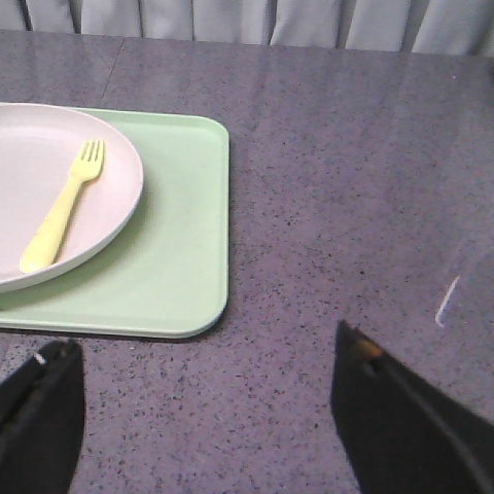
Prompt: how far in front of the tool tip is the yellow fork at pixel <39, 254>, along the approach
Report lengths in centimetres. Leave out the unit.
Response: 23.0

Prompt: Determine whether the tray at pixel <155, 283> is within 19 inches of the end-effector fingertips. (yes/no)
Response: yes

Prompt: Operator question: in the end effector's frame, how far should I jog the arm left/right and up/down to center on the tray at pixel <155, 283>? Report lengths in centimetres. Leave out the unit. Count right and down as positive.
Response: (-3.2, 8.5)

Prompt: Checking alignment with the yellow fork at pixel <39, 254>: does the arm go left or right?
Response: left

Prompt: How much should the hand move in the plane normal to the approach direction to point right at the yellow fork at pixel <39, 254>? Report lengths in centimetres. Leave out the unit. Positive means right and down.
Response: (-11.4, 6.7)

